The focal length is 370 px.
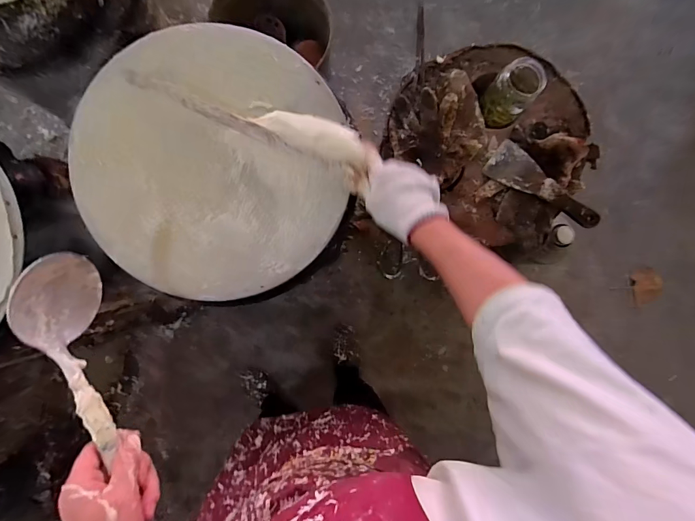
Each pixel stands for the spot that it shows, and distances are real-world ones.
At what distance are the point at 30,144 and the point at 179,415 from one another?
1139 mm

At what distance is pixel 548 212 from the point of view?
0.67m

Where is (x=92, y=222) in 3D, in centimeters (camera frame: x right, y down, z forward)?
(-36.1, -5.4, 52.1)

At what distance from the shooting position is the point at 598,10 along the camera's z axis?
4.446 ft

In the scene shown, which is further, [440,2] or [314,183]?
[440,2]

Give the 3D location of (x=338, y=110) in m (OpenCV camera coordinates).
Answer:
(-0.013, -0.223, 0.546)

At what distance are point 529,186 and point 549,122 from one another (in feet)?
0.45

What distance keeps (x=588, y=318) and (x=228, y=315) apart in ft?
4.03

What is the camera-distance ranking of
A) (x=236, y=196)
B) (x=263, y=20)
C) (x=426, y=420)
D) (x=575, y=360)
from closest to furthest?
(x=575, y=360)
(x=236, y=196)
(x=263, y=20)
(x=426, y=420)

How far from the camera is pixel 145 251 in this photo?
0.52 meters

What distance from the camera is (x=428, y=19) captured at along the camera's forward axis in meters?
1.42

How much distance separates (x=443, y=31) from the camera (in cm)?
143.3

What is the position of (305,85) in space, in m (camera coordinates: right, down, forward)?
(-0.062, -0.259, 0.544)

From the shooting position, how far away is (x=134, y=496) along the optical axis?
322 millimetres

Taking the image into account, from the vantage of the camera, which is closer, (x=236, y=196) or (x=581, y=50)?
(x=236, y=196)

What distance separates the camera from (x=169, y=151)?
50.9 cm

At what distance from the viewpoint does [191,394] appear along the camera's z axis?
130.4 cm

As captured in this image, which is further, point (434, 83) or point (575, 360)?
point (434, 83)

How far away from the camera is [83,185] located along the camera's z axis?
518 mm

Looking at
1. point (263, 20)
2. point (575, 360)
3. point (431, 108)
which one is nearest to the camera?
point (575, 360)

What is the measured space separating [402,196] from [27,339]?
1.390ft

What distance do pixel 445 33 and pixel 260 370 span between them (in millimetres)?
1452

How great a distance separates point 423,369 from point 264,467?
2.672 feet
